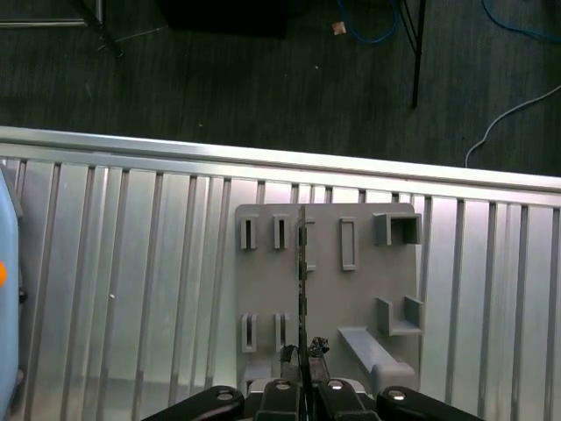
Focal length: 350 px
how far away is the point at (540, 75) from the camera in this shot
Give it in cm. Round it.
130 cm
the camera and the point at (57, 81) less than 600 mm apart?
no
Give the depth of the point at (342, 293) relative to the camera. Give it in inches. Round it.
16 in
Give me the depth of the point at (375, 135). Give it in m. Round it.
1.24 m
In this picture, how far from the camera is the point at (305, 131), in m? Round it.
1.23 m
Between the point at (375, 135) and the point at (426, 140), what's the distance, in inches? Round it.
7 in
